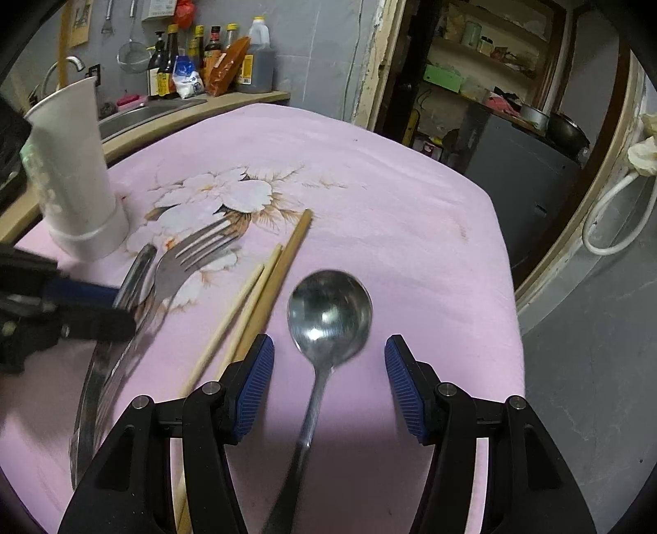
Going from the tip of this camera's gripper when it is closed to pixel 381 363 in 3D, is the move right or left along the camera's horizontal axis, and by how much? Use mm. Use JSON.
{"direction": "right", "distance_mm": 27}

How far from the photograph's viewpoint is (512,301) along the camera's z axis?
0.528 ft

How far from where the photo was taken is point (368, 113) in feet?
1.876

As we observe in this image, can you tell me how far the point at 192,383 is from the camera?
10.0 centimetres

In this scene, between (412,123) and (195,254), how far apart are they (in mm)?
1627

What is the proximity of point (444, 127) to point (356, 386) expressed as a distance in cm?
192.7

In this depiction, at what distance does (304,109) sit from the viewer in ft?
2.036

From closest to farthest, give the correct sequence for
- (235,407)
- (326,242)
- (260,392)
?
(235,407), (260,392), (326,242)

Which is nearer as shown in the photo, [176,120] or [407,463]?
[407,463]

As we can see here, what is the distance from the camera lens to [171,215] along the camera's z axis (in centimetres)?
17.0

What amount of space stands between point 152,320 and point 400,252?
0.171 m

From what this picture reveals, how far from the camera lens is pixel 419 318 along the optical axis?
142 mm

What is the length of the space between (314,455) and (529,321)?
0.948 m

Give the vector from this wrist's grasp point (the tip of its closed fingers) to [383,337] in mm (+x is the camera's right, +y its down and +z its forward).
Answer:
(30, -3, 2)

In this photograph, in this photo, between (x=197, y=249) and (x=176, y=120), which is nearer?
(x=197, y=249)

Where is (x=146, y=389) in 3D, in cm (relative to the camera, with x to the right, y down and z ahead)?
(-8.8, 5.6, 9.1)

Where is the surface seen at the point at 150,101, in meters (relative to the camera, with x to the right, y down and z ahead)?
(-0.575, -0.565, 0.525)

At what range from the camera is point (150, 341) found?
10.9cm

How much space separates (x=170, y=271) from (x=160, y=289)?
1.4 centimetres

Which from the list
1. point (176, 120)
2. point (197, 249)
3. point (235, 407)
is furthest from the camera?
point (176, 120)

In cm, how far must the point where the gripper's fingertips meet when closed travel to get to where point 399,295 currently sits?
5.5

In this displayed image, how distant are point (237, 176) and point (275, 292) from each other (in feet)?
0.458

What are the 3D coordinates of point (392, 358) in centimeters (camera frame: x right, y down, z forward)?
(2.9, 3.7, 10.4)

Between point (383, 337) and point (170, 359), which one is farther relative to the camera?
point (383, 337)

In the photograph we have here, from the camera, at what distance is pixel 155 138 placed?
1.070ft

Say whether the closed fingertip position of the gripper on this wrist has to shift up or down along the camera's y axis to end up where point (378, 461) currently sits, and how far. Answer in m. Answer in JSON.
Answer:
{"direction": "down", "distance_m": 0.046}

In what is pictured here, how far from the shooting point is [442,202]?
0.250 m
